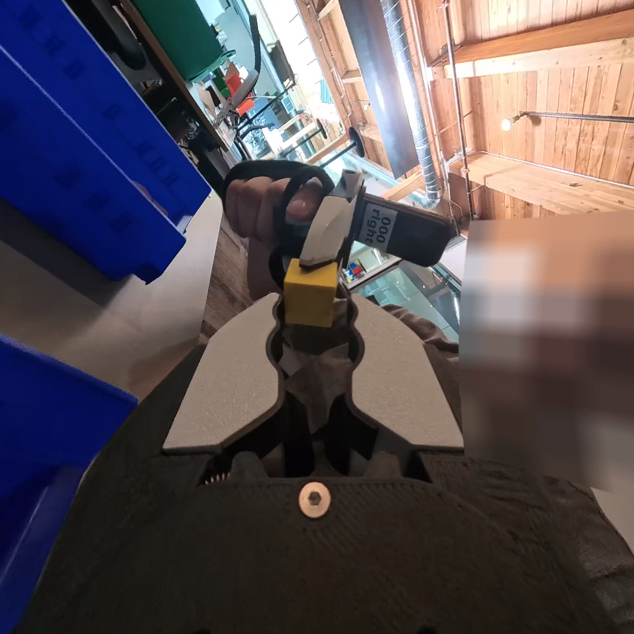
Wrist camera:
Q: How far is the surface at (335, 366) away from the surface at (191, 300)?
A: About 24.6 cm.
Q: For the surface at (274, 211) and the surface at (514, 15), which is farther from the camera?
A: The surface at (514, 15).
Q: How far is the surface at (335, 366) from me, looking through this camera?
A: About 43.0 cm.
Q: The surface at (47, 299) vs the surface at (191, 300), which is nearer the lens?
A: The surface at (47, 299).
